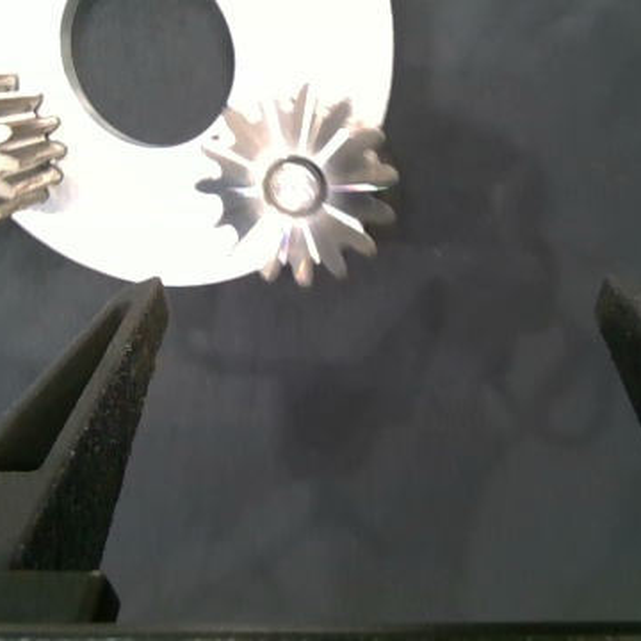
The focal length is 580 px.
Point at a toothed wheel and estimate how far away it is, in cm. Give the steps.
Pixel: (307, 171)
Endpoints: (223, 211), (386, 164)
Span in the image = sqrt((386 - 223)**2 + (211 - 164)**2) = 170 px
Real span ~ 4.2 cm
Distance from the camera = focal length * real span / span in the image = 580 * 4.2 / 170 = 14.3 cm
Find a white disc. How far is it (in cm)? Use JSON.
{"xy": [129, 219], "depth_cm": 18.1}
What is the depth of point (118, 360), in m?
0.099
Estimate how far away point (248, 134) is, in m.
0.137
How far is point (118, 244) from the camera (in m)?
0.185
